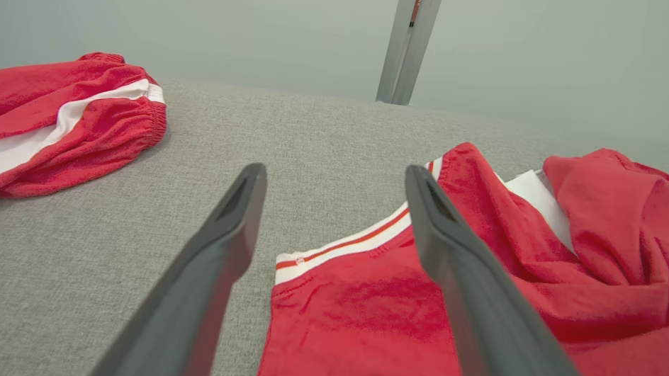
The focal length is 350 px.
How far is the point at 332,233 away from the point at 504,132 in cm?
29.7

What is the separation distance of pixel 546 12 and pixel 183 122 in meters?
0.694

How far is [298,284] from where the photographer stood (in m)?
0.194

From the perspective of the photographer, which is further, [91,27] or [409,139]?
[91,27]

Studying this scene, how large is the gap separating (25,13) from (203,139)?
65.0 centimetres

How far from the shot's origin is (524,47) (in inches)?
26.86

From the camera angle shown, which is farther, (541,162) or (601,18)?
(601,18)

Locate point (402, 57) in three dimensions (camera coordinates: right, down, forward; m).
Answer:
(0.140, -0.270, 0.693)

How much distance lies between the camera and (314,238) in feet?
0.774

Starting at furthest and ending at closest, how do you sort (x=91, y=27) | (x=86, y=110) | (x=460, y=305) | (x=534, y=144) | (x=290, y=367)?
(x=91, y=27) > (x=534, y=144) > (x=86, y=110) > (x=290, y=367) > (x=460, y=305)

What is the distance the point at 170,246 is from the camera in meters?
0.212

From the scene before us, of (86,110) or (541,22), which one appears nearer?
(86,110)

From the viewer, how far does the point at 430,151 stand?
1.137 ft

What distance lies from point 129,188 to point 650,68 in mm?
984

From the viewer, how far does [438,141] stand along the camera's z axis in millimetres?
369

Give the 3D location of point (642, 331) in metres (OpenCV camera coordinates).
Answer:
(0.155, 0.072, 0.179)

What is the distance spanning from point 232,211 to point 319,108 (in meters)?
0.324

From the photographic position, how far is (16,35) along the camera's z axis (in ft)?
2.070

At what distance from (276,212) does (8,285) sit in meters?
0.157

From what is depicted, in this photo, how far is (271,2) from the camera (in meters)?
0.618

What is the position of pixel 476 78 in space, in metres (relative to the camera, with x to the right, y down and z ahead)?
(0.300, -0.233, 0.722)

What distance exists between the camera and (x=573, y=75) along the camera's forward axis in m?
0.722

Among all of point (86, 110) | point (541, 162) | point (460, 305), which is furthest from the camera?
point (541, 162)
